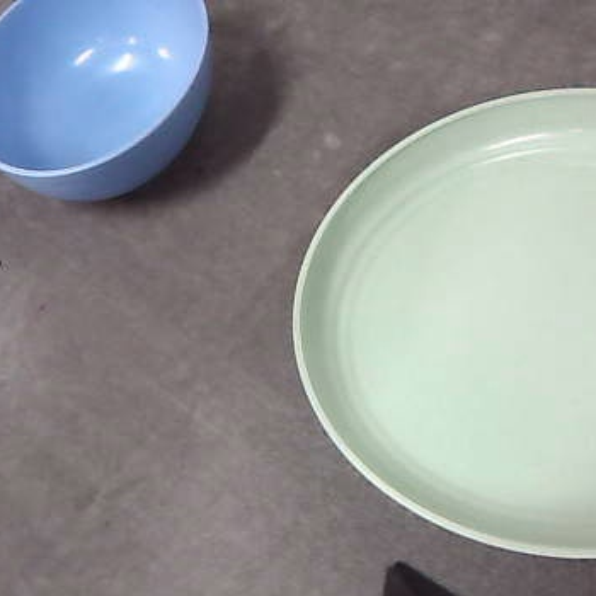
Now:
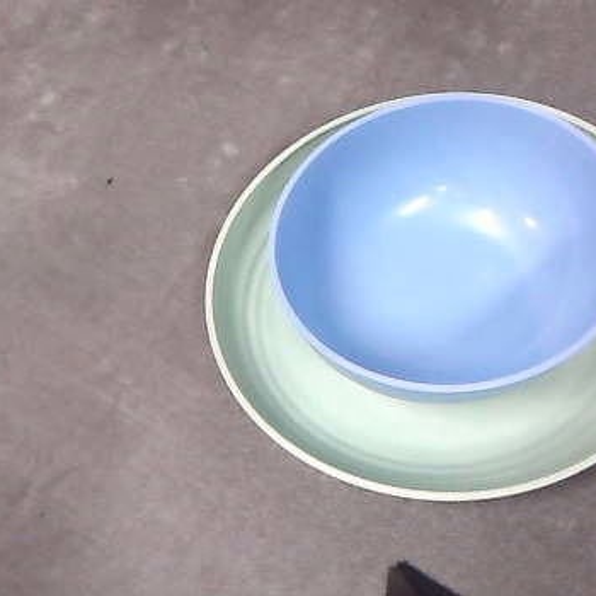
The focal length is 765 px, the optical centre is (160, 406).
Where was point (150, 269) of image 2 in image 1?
[236, 270]
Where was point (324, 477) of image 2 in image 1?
[409, 514]
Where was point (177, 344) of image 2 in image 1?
[260, 353]
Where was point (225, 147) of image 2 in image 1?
[327, 138]
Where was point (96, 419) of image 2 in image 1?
[169, 428]
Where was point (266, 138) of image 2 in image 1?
[372, 130]
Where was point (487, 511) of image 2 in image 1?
[594, 568]
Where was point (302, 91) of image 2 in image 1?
[416, 77]
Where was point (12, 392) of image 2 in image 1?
[86, 392]
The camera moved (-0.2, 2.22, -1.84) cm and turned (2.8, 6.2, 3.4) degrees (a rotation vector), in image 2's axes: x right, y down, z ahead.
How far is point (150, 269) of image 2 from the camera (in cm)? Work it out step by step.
In image 1: (236, 270)
Lens distortion: small
With the camera's turn undone = (236, 270) rotated by (-2.8, -6.2, -3.4) degrees = (146, 307)
Shift in y = 307 - 269 = 38 px
Pixels from centre = 307 - 406 = -99 px
Depth = (focal length * move down - pixels from centre * move ahead) / shift = (765 * 2.22 - (-99) * (-1.84)) / 38 = (1698.3 - 182.16) / 38 = 1516.14 / 38 = 39.9 cm
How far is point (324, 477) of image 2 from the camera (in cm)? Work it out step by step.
In image 1: (409, 514)
Lens distortion: small
With the camera's turn undone = (409, 514) rotated by (-2.8, -6.2, -3.4) degrees = (329, 536)
Shift in y = 536 - 477 = 59 px
Pixels from centre = 536 - 406 = 130 px
Depth = (focal length * move down - pixels from centre * move ahead) / shift = (765 * 2.22 - 130 * (-1.84)) / 59 = (1698.3 - (-239.2)) / 59 = 1937.5 / 59 = 32.8 cm
